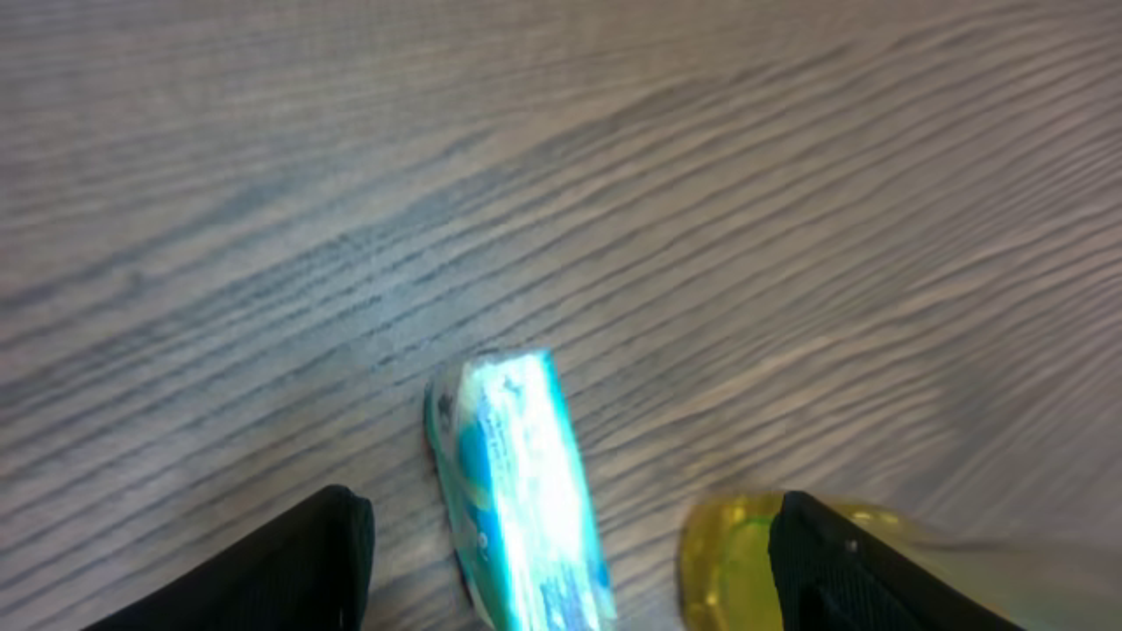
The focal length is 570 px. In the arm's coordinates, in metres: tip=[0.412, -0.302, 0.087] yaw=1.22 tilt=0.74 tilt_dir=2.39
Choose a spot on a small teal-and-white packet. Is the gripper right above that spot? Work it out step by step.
Small teal-and-white packet: at (518, 500)
Going straight down, the gripper lands at: (499, 496)
Error right in the image ≈ 0.004 m
Error up in the image ≈ -0.001 m
Image right, in the arm's axes = (cos(yaw), sin(yaw)) = (cos(1.22), sin(1.22)) = (0.344, 0.939)
Image up, in the arm's axes = (-sin(yaw), cos(yaw)) = (-0.939, 0.344)
Move = error right × image right + error up × image up = 0.004 × (0.344, 0.939) + (-0.001) × (-0.939, 0.344) = (0.002, 0.003) m
Target = tip + move = (0.412, -0.302) + (0.002, 0.003) = (0.414, -0.299) m
Distance to move = √(0.002² + 0.003²) = 0.004 m
Lined up (within 0.02 m)? 0.004 < 0.02, so yes
